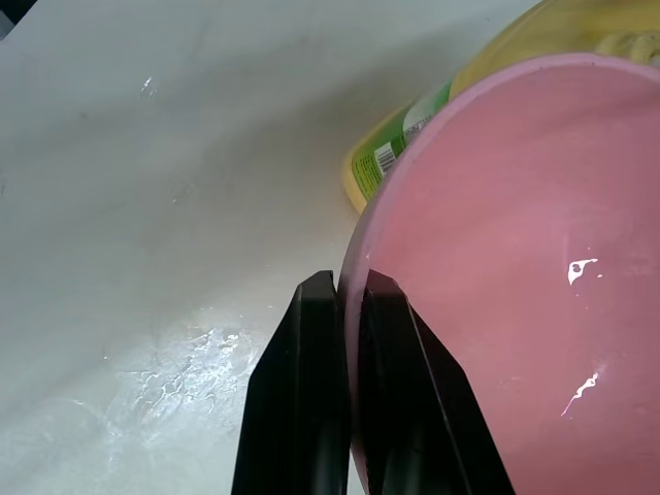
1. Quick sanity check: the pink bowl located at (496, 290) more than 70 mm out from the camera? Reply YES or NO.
YES
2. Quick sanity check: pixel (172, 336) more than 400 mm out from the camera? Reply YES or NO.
NO
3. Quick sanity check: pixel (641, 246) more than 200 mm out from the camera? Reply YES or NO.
NO
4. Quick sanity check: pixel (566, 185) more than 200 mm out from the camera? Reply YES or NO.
NO
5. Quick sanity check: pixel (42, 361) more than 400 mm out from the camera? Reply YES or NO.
NO
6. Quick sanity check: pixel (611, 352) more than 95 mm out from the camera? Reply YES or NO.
YES
